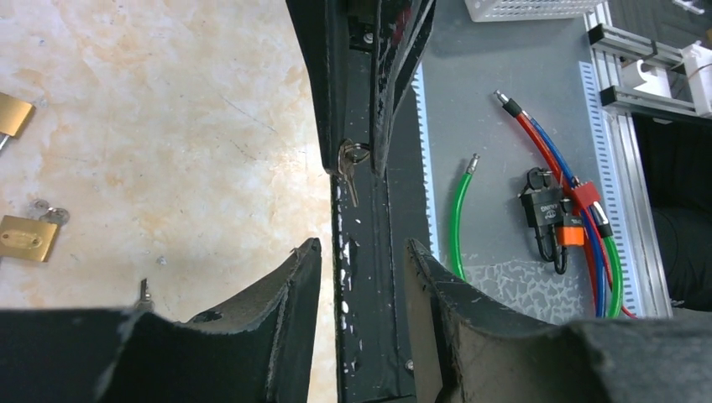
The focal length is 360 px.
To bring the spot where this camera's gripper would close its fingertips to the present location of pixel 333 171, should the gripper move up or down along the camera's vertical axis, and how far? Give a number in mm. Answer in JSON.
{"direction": "up", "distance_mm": 32}

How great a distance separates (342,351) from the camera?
0.377 metres

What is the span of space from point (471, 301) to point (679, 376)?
5.5cm

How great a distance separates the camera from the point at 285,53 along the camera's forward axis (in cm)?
42.0

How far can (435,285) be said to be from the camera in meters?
0.095

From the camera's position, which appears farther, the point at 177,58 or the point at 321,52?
the point at 177,58

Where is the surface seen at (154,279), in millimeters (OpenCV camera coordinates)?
(-186, 70, 323)

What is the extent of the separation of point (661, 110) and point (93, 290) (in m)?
0.939

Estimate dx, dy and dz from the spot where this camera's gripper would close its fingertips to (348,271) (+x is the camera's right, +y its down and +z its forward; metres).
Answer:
(-0.015, 0.057, 0.247)

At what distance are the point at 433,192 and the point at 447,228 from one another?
1.91 inches

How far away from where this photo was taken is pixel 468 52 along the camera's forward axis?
53.8 centimetres

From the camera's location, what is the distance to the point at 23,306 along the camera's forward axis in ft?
0.929

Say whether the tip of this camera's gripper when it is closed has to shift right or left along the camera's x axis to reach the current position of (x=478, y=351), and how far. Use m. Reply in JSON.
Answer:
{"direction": "right", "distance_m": 0.017}

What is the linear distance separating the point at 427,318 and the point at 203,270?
0.301 meters

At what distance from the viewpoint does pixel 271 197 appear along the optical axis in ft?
1.246

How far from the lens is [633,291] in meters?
0.585

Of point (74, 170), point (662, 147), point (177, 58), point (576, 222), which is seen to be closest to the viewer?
point (74, 170)

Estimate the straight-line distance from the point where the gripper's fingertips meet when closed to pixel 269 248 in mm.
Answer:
241

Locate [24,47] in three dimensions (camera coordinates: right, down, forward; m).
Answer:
(-0.298, -0.136, 0.318)

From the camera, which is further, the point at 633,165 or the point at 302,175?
the point at 633,165

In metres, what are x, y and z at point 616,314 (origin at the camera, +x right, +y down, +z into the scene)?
(0.357, 0.158, 0.503)

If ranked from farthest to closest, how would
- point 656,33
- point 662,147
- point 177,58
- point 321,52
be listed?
point 656,33 → point 662,147 → point 177,58 → point 321,52

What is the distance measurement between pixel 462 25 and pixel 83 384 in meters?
0.611

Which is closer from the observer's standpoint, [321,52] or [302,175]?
[321,52]

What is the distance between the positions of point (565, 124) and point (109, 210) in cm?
64.1

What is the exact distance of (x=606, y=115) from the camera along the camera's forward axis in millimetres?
652

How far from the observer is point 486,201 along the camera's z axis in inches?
19.39
